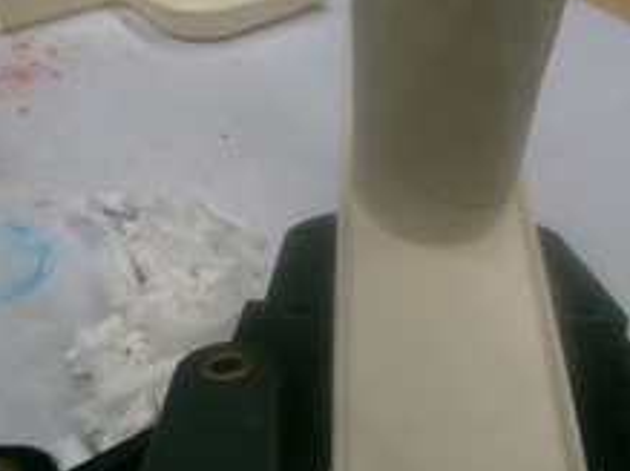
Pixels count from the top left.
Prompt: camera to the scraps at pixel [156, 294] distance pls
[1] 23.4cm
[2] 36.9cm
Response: [1]

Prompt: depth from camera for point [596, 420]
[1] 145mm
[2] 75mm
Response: [2]

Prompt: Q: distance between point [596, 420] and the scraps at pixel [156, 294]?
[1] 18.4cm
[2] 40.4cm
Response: [1]

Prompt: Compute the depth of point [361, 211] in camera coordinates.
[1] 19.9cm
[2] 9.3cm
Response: [2]

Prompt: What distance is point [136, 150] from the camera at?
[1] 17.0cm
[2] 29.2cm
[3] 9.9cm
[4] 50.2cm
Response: [2]

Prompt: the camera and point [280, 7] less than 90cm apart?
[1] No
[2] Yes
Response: [2]

